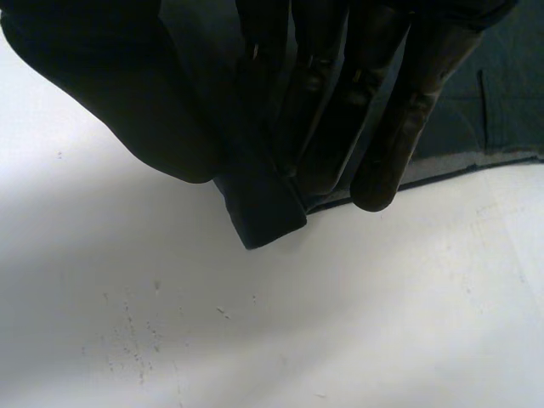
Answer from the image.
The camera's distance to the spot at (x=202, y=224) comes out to 15.8 cm.
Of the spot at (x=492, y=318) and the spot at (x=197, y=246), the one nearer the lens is the spot at (x=197, y=246).
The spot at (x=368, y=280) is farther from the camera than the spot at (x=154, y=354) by 3.5 cm.
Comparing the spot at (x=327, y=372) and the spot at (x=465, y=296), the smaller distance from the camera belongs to the spot at (x=327, y=372).
